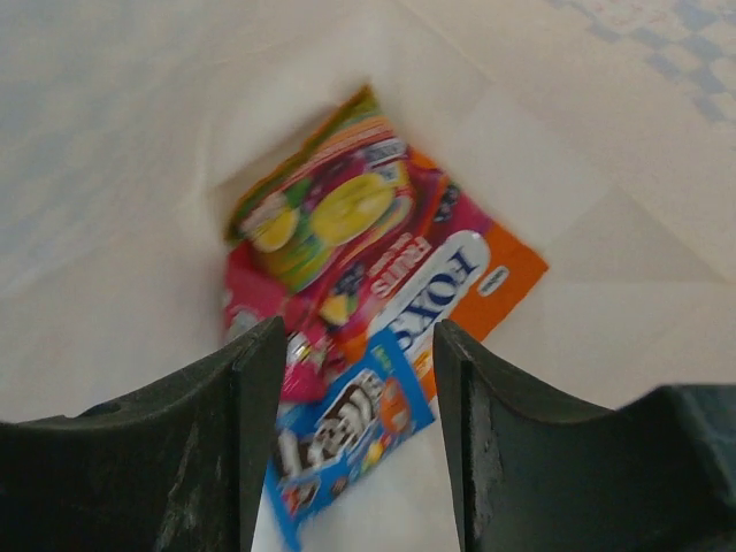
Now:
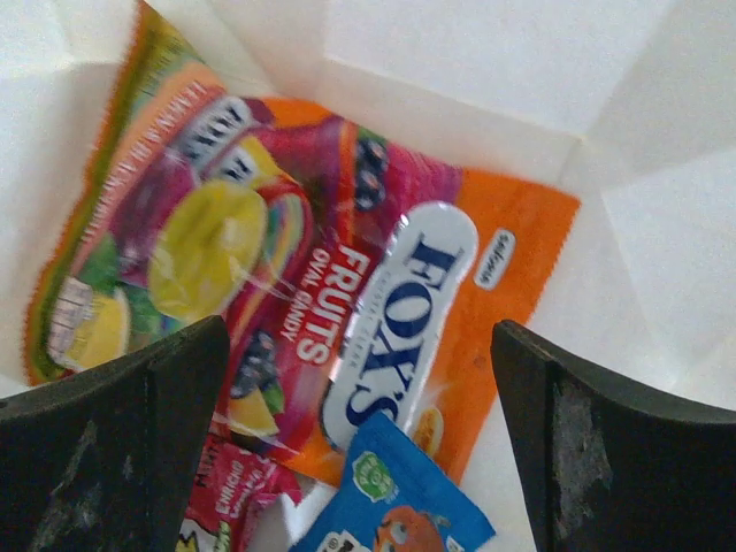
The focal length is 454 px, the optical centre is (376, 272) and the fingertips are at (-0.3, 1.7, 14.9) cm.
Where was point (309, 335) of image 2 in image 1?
[384, 278]
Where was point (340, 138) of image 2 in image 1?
[438, 181]
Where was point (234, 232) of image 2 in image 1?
[369, 204]
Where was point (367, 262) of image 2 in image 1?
[428, 250]
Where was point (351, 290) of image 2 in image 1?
[414, 262]
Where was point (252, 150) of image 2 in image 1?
[400, 167]
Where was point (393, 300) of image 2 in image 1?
[435, 280]
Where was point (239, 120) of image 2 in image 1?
[400, 151]
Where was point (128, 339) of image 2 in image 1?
[289, 237]
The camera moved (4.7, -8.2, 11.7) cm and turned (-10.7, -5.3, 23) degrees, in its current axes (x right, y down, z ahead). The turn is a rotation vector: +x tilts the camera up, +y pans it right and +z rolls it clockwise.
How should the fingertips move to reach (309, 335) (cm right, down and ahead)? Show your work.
Match in image 1: (384, 278)
Lens distortion: small
With the camera's turn undone = (384, 278) rotated by (10.7, 5.3, -23) degrees = (410, 182)
Disparity in y = 182 - 335 = -153 px
Pixels from centre = 182 - 272 = -90 px
Depth = (focal length * move down - pixels from centre * move ahead) / disparity = (454 * (-8.2) - (-90) * 11.7) / (-153) = (-3722.8 - (-1053)) / (-153) = -2669.8 / (-153) = 17.4 cm
Right of the camera = (x - centre x) * depth / focal length = (309 - 376) * 17.4 / 454 = -2.6 cm
Down from the camera = (y - centre y) * depth / focal length = (335 - 272) * 17.4 / 454 = 2.4 cm
Offset = (right, down, depth) - fingertips = (-2.6, 2.4, 17.4) - (-0.3, 1.7, 14.9) = (-2.3, 0.7, 2.5) cm
Between the fingers? no
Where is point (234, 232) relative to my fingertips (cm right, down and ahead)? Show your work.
Match in image 1: (369, 204)
Lens distortion: small
With the camera's turn undone = (369, 204) rotated by (10.7, 5.3, -23) degrees = (366, 116)
Disparity in x = 366 - 234 = 132 px
Pixels from centre = 366 - 376 = -10 px
Depth = (focal length * move right - pixels from centre * move ahead) / disparity = (454 * 4.7 - (-10) * 11.7) / 132 = (2133.8 - (-117)) / 132 = 2250.8 / 132 = 17.1 cm
Right of the camera = (x - centre x) * depth / focal length = (234 - 376) * 17.1 / 454 = -5.3 cm
Down from the camera = (y - centre y) * depth / focal length = (232 - 272) * 17.1 / 454 = -1.5 cm
Offset = (right, down, depth) - fingertips = (-5.3, -1.5, 17.1) - (-0.3, 1.7, 14.9) = (-5.0, -3.2, 2.2) cm
Between the fingers? no
